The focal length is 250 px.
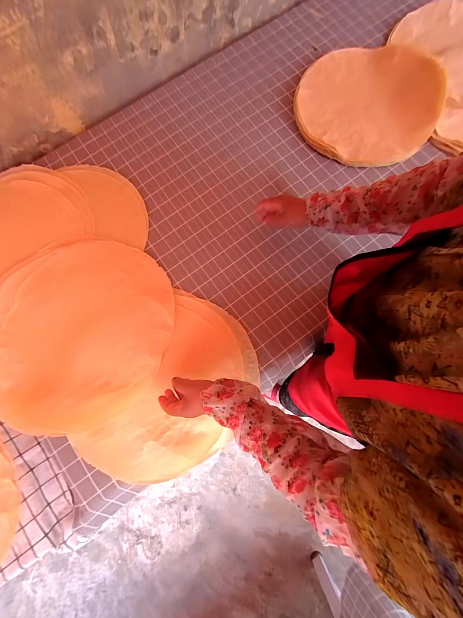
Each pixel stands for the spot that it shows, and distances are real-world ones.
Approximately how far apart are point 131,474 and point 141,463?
2.5 centimetres

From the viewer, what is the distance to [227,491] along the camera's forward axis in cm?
114.1

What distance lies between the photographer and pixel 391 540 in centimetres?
19.2

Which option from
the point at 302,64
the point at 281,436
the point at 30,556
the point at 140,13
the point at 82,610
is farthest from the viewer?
the point at 82,610

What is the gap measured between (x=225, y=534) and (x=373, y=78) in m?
1.730

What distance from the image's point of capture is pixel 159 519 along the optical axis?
3.685 ft

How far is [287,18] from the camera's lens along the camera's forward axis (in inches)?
28.86

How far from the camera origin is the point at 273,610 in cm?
104.1

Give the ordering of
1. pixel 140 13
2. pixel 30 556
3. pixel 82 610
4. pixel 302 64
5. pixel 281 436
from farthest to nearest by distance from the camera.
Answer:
pixel 82 610
pixel 302 64
pixel 140 13
pixel 30 556
pixel 281 436

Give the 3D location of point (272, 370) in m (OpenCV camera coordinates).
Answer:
(0.091, 0.138, 0.552)

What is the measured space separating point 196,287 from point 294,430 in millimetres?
361

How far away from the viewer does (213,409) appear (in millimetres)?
402

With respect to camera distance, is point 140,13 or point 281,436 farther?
point 140,13

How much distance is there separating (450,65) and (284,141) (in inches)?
18.95

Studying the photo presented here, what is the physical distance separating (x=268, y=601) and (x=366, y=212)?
5.089 ft

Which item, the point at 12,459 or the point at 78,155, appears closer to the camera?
the point at 12,459

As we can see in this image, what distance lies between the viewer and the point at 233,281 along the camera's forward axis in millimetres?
585

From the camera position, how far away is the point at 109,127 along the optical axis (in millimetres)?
673

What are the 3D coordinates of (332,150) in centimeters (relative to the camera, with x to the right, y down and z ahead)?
(25.4, -39.7, 61.6)

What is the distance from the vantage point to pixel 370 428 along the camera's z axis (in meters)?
0.219

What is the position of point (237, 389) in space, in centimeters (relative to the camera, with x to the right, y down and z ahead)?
(1.0, 13.8, 42.1)

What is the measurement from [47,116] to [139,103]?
23.5 cm

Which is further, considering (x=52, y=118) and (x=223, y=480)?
(x=223, y=480)
